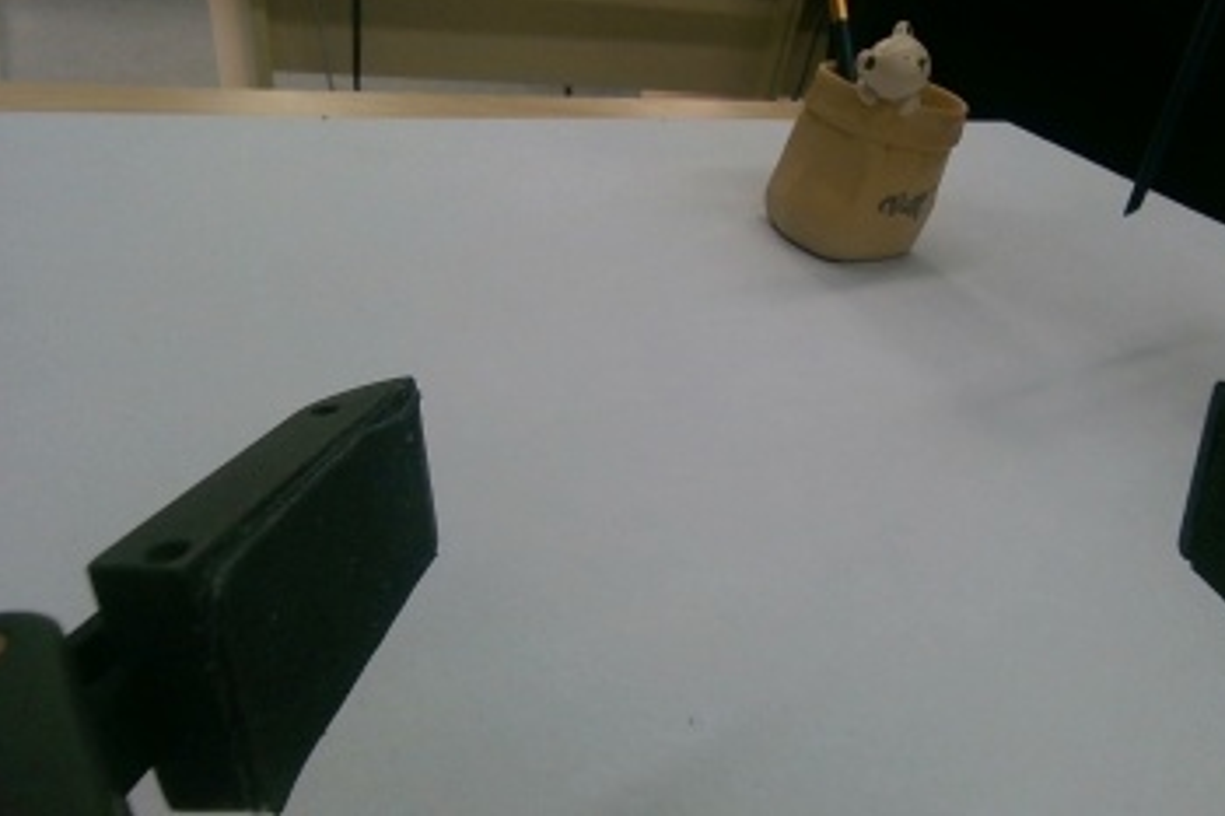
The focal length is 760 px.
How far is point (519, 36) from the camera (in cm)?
156.1
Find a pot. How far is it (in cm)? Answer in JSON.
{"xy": [862, 173], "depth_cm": 34.3}
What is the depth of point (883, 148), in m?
0.337
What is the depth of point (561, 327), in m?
0.268
